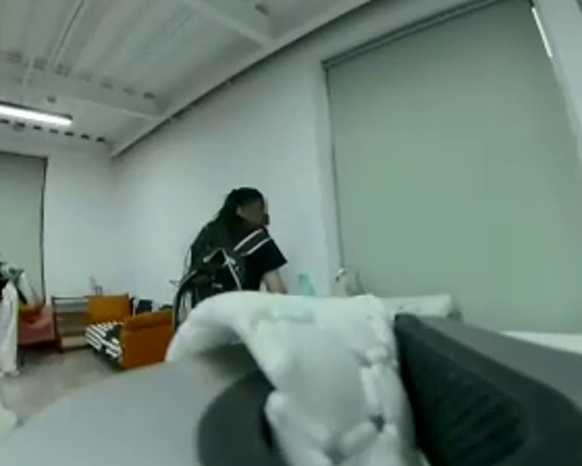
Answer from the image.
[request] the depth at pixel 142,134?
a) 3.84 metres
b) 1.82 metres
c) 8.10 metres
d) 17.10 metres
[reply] a) 3.84 metres
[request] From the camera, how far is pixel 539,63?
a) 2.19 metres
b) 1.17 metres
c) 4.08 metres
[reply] b) 1.17 metres
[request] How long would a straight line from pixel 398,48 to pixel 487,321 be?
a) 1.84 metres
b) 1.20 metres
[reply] a) 1.84 metres
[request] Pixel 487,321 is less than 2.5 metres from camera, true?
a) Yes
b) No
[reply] a) Yes
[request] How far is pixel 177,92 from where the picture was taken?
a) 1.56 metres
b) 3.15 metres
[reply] b) 3.15 metres
